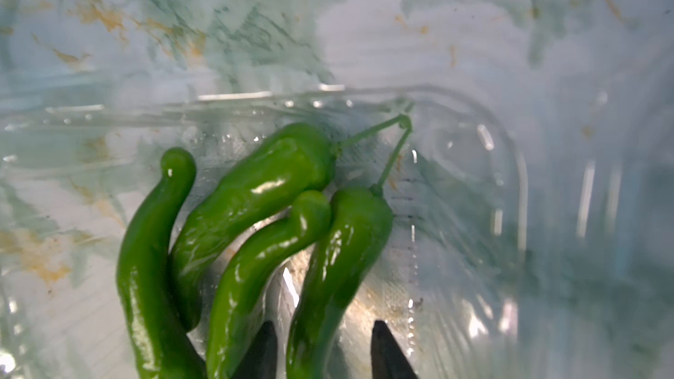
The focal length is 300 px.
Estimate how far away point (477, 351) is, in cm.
10.8
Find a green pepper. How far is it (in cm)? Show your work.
Position in the image: (290, 234)
Endpoints: (206, 357), (314, 190)
Apparent size = sqrt((314 - 206)^2 + (357 - 190)^2) = 199 px
Physical size ≈ 6.8 cm
Distance from the camera = focal length * physical size / apparent size = 300 * 6.8 / 199 = 10.3 cm
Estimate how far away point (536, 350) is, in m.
0.103
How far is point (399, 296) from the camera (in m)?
0.111
